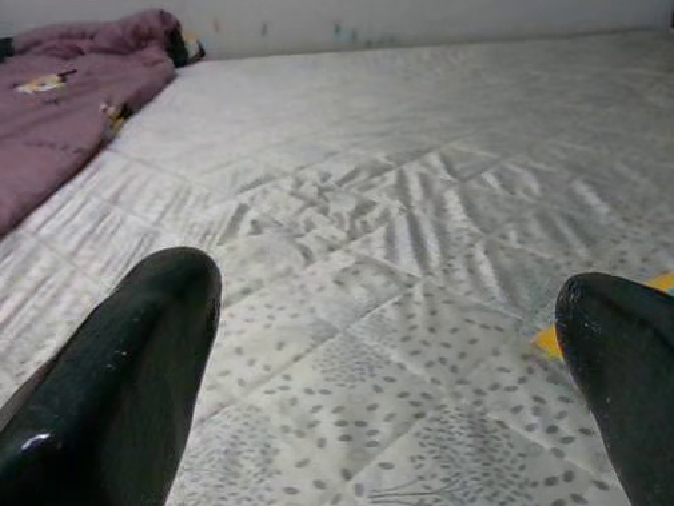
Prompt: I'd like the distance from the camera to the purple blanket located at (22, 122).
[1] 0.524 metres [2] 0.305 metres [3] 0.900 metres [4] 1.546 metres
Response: 3

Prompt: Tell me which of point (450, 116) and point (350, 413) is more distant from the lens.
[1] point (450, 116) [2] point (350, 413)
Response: 1

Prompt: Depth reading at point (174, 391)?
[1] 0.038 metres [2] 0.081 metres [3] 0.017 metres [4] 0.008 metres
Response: 2

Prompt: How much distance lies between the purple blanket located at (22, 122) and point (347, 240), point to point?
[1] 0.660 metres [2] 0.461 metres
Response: 1

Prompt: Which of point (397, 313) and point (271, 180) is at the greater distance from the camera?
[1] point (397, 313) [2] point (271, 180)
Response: 2

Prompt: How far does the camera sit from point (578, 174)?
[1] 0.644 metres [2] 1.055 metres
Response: 1

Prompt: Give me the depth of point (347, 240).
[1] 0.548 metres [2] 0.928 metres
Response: 1

